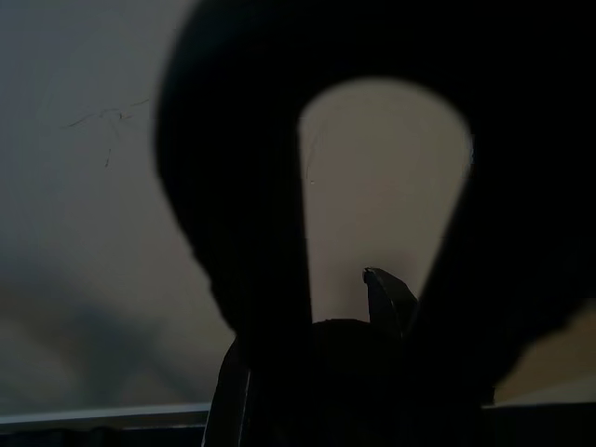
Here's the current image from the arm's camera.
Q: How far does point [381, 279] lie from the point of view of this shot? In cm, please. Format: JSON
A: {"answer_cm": 10}
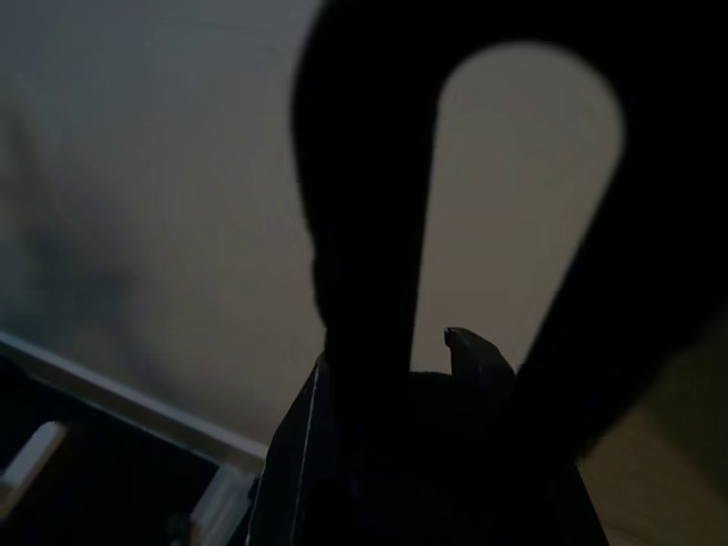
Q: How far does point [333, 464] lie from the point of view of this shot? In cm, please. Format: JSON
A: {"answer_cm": 7}
